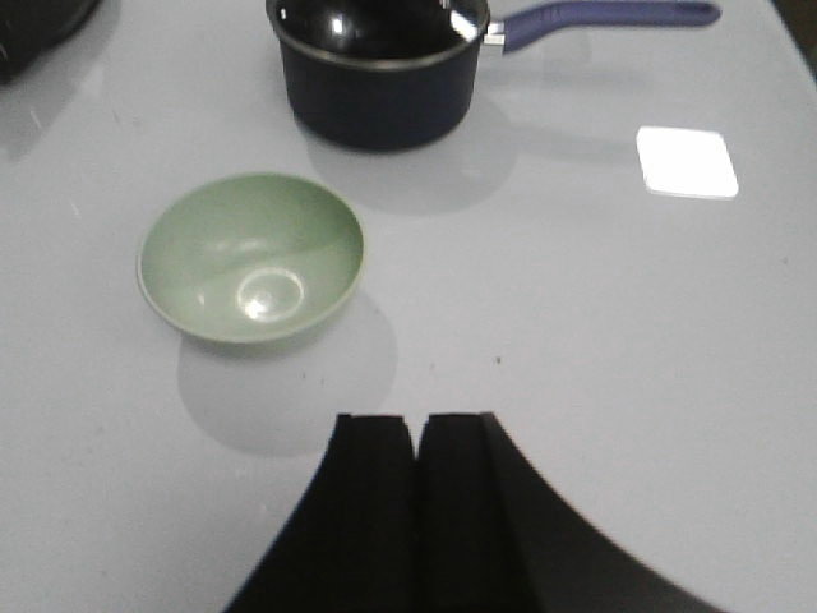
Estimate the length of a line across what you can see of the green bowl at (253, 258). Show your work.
True size ~ 13.5 cm
Opposite edges: (138, 258), (363, 258)
Size in pixels = 363 - 138 = 225 px
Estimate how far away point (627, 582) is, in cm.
7.1
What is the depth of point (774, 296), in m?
0.452
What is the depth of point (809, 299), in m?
0.452
